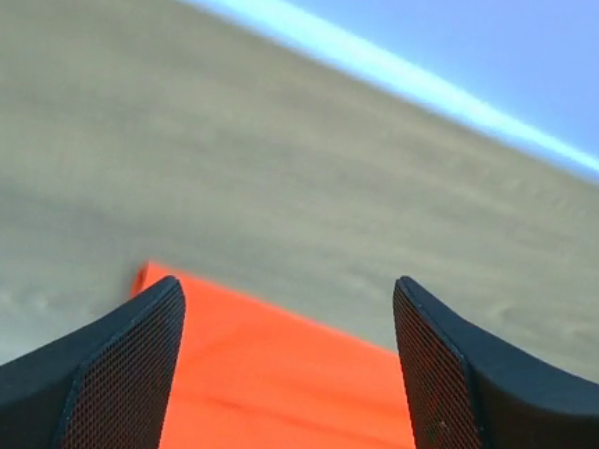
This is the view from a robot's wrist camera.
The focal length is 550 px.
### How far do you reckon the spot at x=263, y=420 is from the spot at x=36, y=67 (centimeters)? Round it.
32 centimeters

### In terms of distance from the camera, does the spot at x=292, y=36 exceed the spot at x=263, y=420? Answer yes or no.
Yes

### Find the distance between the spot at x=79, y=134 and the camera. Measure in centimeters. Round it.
41 centimeters

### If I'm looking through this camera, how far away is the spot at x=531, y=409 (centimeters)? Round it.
6 centimeters

